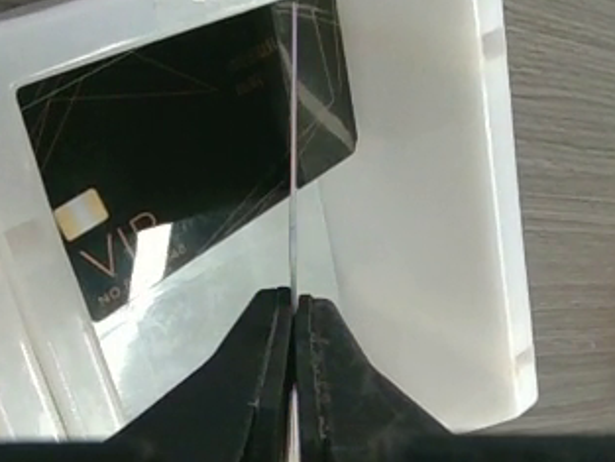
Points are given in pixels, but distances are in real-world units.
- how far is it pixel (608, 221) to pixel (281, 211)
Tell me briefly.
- Somewhere around 0.174 metres.
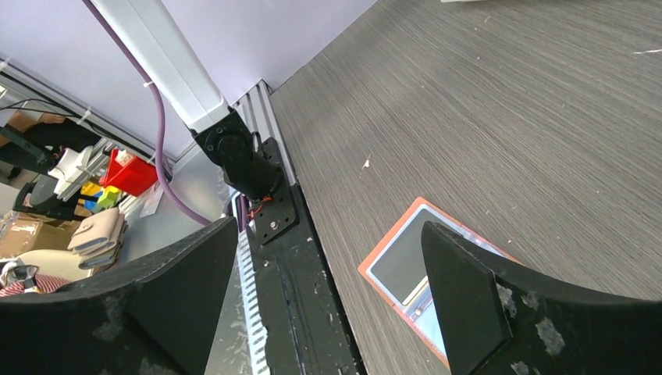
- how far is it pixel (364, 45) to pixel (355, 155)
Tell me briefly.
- Somewhere around 0.230 metres.
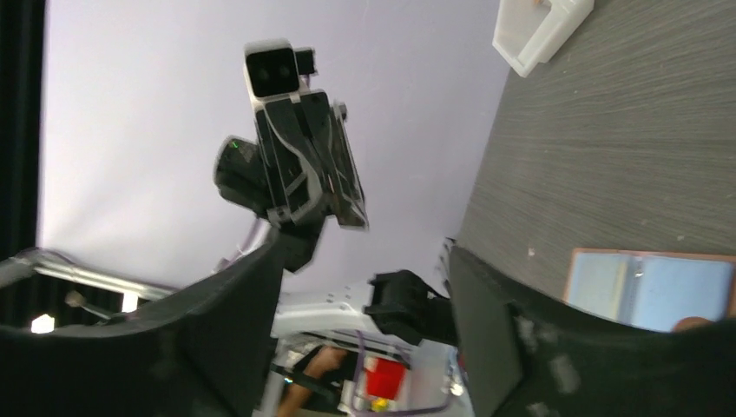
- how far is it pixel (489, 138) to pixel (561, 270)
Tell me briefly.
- Somewhere around 0.403 metres.
